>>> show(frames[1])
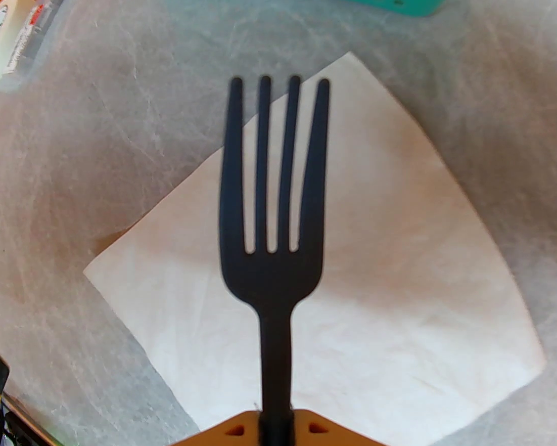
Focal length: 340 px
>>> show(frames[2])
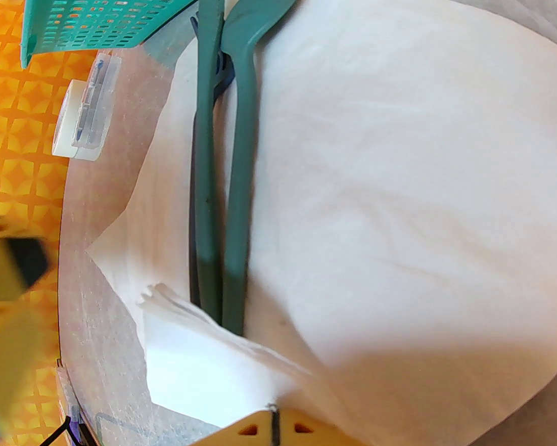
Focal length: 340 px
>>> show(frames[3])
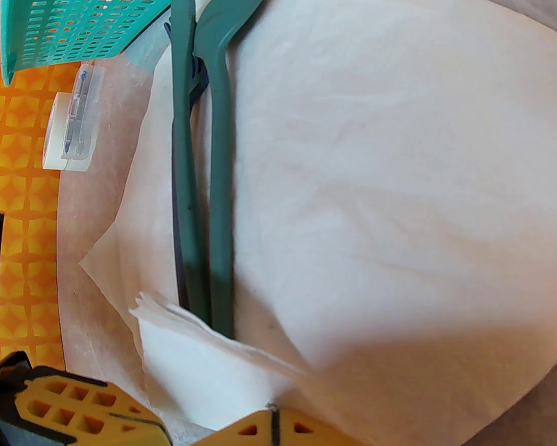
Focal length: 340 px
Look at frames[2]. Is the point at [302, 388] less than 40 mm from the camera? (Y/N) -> N
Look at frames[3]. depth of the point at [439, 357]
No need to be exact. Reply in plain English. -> Roughly 60 mm.
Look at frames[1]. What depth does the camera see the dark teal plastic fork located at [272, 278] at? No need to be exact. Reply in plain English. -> Somewhere near 78 mm.
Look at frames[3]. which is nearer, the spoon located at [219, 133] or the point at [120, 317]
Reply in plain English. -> That's the spoon located at [219, 133].
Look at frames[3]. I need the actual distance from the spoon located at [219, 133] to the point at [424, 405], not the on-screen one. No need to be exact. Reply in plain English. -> Roughly 98 mm.
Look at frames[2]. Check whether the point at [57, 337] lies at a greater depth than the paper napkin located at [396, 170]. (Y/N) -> Y
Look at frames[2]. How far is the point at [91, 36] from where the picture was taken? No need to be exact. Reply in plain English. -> Somewhere near 199 mm.
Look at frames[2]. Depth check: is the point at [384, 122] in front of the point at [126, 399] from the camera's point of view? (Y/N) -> Y
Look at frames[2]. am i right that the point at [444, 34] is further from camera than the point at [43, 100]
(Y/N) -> N
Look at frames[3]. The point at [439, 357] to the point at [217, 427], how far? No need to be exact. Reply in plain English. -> About 86 mm, straight-line.
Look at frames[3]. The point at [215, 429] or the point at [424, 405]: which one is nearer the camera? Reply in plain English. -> The point at [424, 405] is nearer the lens.
